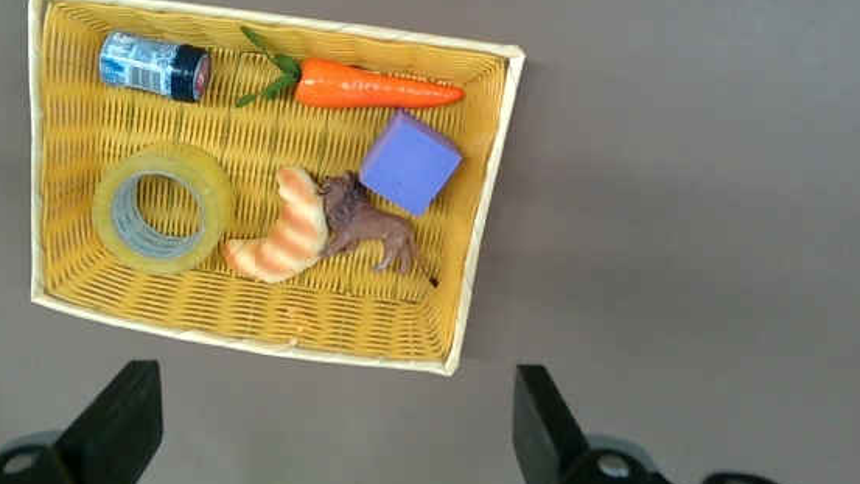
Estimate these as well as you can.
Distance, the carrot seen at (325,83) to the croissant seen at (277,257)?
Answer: roughly 16.4 cm
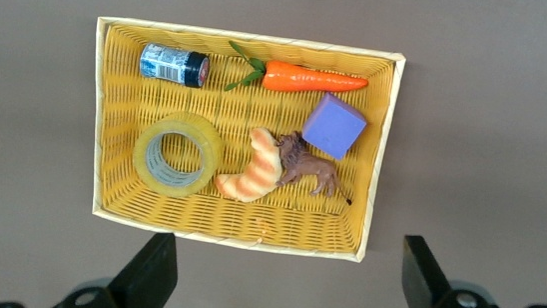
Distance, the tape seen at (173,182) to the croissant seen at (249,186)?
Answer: roughly 10.7 cm
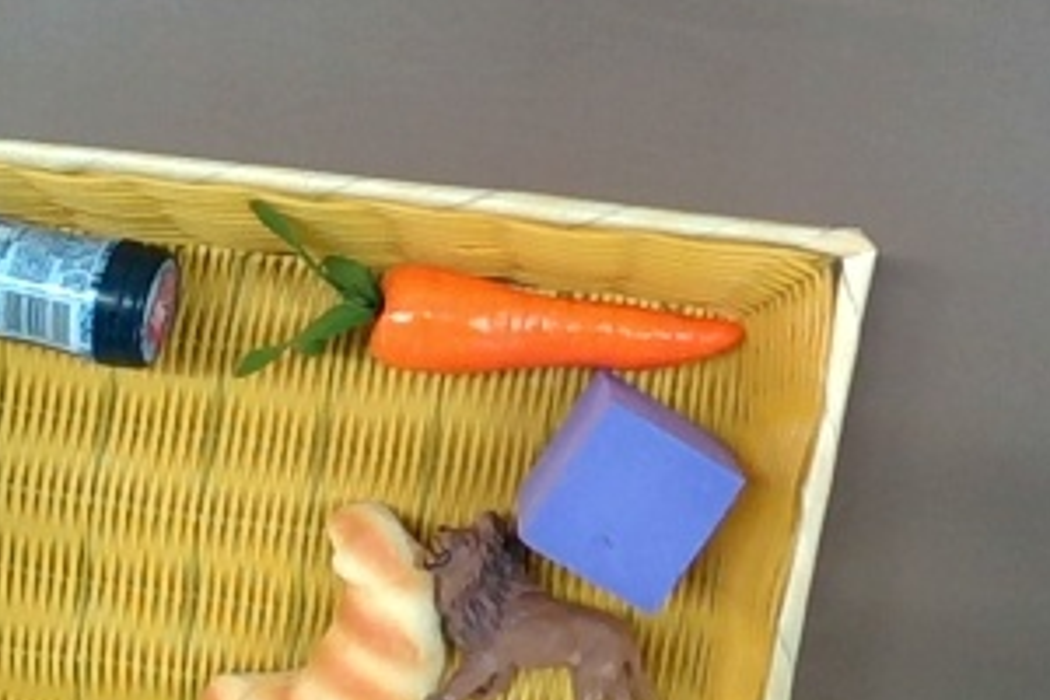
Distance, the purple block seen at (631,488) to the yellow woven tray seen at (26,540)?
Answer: roughly 25.8 cm
